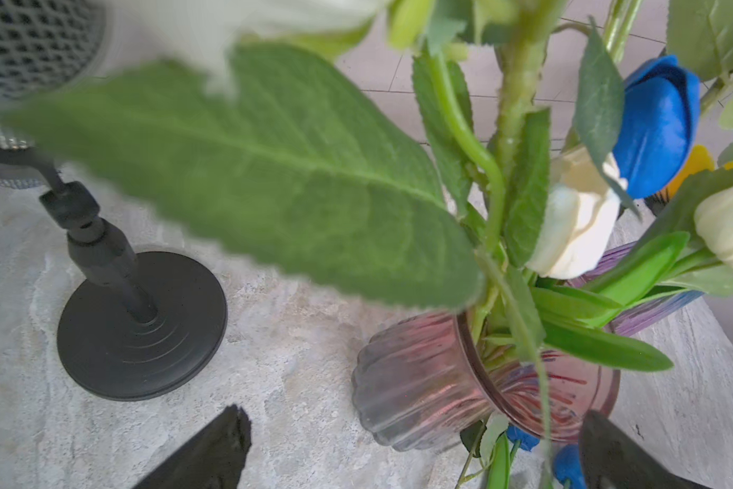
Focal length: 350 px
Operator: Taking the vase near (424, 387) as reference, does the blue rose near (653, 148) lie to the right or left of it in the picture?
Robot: Right
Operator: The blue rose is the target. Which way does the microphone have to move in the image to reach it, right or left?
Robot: Right
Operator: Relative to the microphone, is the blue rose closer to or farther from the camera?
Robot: Farther
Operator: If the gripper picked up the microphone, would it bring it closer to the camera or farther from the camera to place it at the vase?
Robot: Farther
